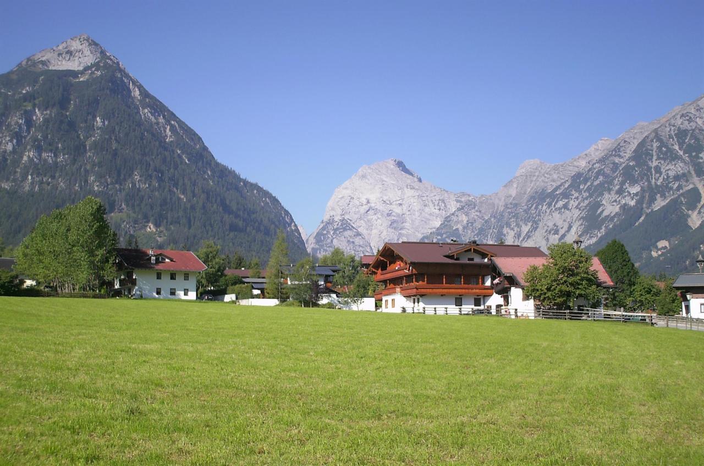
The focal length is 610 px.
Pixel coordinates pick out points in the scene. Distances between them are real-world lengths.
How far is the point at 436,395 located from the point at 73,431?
8996mm

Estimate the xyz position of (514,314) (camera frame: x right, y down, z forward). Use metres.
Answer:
(18.60, 9.35, 69.94)

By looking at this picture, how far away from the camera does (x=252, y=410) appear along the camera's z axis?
521 inches

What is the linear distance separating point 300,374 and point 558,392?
750 cm

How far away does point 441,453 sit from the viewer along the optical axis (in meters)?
11.2

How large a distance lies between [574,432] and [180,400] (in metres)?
8.63

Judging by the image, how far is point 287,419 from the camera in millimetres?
12680

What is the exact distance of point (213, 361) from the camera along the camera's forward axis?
19.3 metres

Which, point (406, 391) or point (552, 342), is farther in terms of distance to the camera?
point (552, 342)

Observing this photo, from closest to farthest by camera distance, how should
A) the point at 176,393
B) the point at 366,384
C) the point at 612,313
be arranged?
the point at 176,393 → the point at 366,384 → the point at 612,313

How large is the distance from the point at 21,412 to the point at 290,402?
5571 millimetres

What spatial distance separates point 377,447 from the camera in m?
11.2

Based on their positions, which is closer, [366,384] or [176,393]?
[176,393]

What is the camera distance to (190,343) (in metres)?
23.8

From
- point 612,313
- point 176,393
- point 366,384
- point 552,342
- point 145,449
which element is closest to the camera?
point 145,449

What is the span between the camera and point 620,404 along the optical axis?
54.2 feet

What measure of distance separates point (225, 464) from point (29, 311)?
32653 mm

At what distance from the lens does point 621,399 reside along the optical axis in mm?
17109

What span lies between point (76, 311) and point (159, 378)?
27.7m

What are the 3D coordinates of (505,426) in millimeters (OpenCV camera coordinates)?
(3352, 4230, 13375)

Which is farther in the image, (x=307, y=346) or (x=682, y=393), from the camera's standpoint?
(x=307, y=346)

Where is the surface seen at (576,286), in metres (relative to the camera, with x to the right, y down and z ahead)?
(25.29, 6.04, 68.81)

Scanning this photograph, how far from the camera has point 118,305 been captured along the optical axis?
56062 mm
